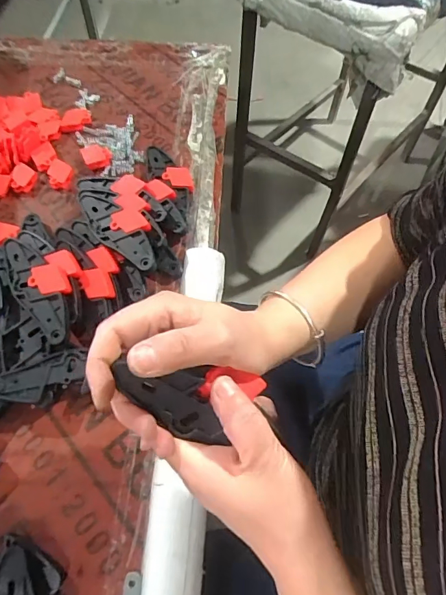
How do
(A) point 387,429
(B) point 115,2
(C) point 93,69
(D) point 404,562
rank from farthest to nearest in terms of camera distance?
(B) point 115,2 > (C) point 93,69 > (A) point 387,429 > (D) point 404,562

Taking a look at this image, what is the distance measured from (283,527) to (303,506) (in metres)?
0.016

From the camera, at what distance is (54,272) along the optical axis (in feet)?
1.361

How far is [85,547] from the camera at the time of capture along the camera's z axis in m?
0.344

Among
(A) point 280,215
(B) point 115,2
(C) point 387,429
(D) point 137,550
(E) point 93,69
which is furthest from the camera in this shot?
(B) point 115,2

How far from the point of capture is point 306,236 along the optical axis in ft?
4.382

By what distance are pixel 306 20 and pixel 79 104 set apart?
1.496ft

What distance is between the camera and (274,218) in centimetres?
154.9

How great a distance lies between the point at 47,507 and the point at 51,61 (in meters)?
0.622

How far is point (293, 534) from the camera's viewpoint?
0.779ft

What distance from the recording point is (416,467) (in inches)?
8.59

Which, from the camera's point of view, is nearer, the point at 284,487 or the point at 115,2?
the point at 284,487

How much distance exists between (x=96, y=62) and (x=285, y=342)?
0.591m

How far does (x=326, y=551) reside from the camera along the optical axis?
23.8 cm

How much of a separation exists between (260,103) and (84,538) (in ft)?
5.521

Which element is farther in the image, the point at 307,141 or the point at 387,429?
the point at 307,141

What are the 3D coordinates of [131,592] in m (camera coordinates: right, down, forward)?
(-0.069, 0.220, 0.330)

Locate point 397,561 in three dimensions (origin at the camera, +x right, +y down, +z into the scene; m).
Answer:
(0.079, 0.120, 0.203)

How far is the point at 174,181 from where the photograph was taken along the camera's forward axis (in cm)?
51.9

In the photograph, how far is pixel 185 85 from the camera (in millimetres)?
618

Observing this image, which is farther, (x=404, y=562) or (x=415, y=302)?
(x=415, y=302)

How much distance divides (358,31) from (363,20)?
0.019 m

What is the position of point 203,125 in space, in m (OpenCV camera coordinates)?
(-0.026, -0.238, 0.580)
